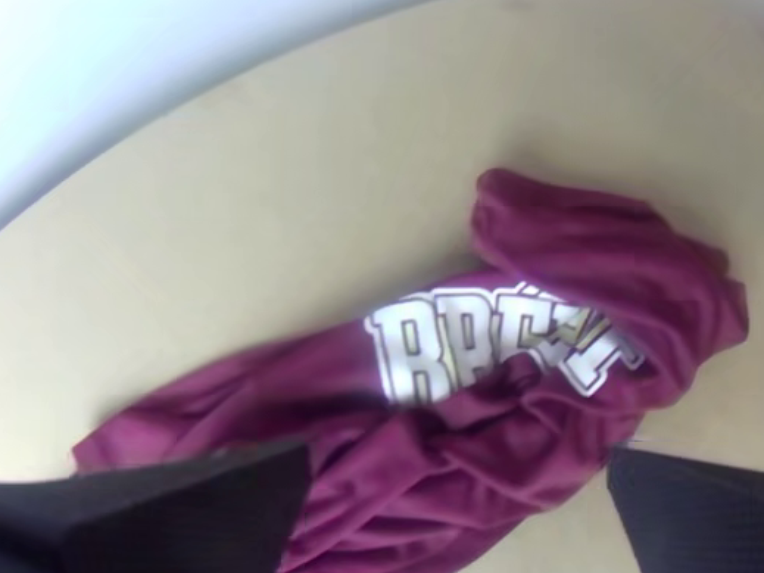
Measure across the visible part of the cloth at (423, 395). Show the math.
True span ≈ 15.8 cm
Edges: (371, 314), (511, 529)
Span in pixels = √((511 - 371)² + (529 - 314)²) = 257 px
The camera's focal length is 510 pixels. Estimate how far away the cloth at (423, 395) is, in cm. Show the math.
Depth = focal length × true span / span in pixels = 510 × 15.8 / 257 = 31.4 cm
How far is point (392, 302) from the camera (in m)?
0.350
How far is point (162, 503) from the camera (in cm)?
5.6
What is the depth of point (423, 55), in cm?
42.0
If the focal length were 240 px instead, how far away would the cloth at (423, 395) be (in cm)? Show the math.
Depth = focal length × true span / span in pixels = 240 × 15.8 / 257 = 14.8 cm
